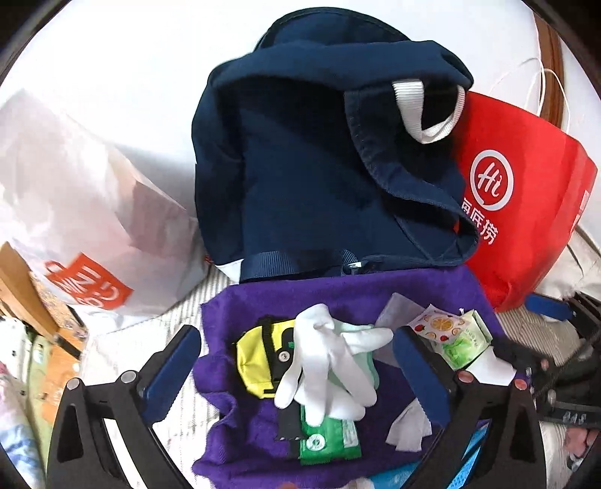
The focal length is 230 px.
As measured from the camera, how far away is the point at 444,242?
0.266 m

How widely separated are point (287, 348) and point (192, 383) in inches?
4.67

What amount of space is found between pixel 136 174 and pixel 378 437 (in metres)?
0.368

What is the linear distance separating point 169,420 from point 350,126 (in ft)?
1.110

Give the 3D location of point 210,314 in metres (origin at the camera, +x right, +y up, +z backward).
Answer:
(-0.108, -0.066, -0.268)

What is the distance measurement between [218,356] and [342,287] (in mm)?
155

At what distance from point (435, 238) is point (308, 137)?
209 mm

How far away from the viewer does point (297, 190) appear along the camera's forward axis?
28.5 cm

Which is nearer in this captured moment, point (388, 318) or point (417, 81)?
point (417, 81)

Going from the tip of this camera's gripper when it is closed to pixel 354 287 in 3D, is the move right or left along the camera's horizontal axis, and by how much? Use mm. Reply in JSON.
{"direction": "right", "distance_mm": 67}

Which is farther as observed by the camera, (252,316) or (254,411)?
(252,316)

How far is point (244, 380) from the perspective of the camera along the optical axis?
0.625 ft

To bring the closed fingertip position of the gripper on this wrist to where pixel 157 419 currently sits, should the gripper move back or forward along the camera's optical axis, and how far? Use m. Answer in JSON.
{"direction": "back", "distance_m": 0.073}

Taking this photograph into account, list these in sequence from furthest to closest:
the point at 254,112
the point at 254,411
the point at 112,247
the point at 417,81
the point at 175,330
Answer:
the point at 175,330
the point at 254,112
the point at 254,411
the point at 112,247
the point at 417,81

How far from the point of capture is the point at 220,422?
0.151 metres

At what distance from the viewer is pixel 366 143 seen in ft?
0.605

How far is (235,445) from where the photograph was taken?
0.479 feet

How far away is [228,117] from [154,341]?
0.285 metres

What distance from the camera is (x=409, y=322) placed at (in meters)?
0.241

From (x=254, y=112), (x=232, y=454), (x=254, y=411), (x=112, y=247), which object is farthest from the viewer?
(x=254, y=112)

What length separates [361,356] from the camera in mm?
199

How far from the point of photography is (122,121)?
218 millimetres

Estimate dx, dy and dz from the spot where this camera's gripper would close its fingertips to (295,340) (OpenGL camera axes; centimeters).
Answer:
(-0.1, -3.1, -5.3)

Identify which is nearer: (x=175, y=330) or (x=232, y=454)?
(x=232, y=454)

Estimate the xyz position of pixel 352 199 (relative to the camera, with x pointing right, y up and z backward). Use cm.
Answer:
(7.5, 8.3, -29.8)

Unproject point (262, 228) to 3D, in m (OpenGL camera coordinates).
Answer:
(-0.042, 0.040, -0.281)

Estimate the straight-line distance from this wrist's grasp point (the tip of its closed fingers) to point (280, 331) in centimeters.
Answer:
10.5
